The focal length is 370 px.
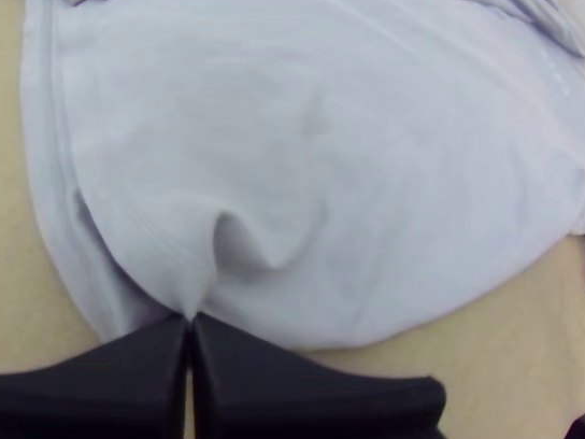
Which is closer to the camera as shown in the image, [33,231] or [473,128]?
[33,231]

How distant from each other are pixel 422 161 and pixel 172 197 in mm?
144

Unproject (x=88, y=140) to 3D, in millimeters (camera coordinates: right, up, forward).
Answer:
(-93, 38, 152)

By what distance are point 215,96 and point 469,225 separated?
0.540ft

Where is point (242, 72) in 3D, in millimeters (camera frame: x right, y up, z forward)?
(-24, 79, 188)

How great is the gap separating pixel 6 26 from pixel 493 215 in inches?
12.99

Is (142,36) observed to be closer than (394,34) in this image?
Yes

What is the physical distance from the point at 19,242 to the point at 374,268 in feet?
0.55

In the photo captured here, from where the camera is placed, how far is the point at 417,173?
0.675 ft

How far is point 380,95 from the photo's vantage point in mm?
214

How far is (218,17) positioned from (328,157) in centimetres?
10.6

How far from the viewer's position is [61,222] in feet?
0.46

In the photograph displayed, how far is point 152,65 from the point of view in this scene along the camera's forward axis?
0.571 ft

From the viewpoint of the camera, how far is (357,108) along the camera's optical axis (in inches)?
8.07

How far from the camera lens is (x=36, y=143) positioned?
0.14 meters

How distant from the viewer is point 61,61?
15.9cm

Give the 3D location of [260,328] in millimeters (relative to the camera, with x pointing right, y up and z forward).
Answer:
(-12, -45, 149)

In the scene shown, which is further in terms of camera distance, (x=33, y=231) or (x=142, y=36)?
(x=142, y=36)

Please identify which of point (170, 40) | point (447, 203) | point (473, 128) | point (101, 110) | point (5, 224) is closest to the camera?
point (5, 224)

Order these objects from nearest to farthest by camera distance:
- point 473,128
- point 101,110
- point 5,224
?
point 5,224 → point 101,110 → point 473,128

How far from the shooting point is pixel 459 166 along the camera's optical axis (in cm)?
22.1

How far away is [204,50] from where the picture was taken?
18.6cm

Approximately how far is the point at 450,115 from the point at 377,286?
13.3 cm
